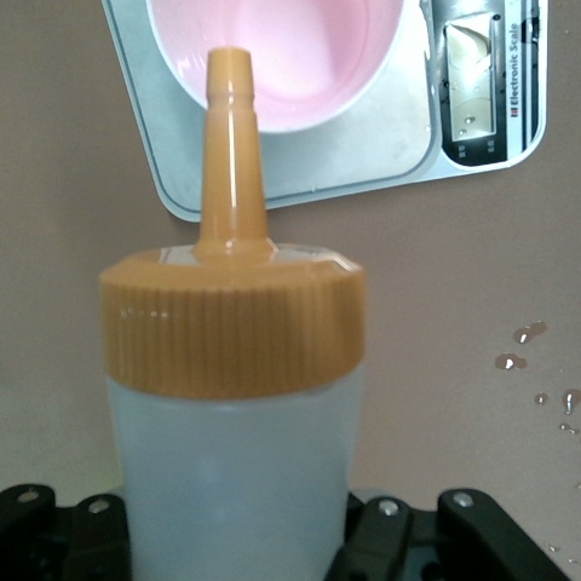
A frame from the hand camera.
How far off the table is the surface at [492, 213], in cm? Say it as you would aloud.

zero centimetres

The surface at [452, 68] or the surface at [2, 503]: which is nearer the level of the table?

the surface at [452, 68]

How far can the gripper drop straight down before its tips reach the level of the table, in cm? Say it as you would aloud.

fifteen centimetres

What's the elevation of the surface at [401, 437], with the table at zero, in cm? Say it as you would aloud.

zero centimetres

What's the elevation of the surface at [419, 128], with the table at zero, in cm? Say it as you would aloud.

four centimetres

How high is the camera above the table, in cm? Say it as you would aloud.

twenty-eight centimetres

